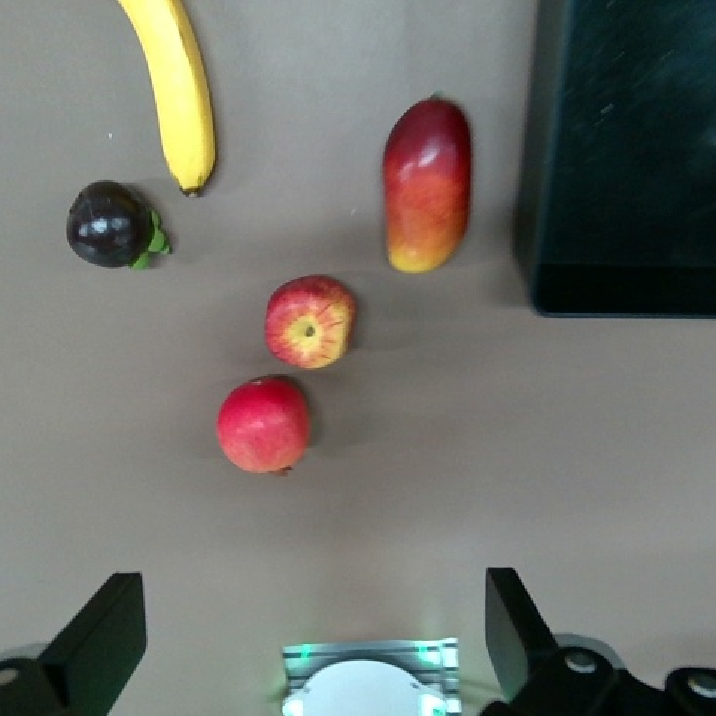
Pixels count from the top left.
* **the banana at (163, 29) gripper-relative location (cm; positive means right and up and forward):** (-11.4, 25.9, 22.8)
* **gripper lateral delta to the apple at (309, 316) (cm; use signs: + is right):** -2.4
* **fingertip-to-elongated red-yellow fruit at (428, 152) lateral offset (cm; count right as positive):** 5.7
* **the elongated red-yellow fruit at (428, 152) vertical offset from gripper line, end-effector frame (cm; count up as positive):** 17.9
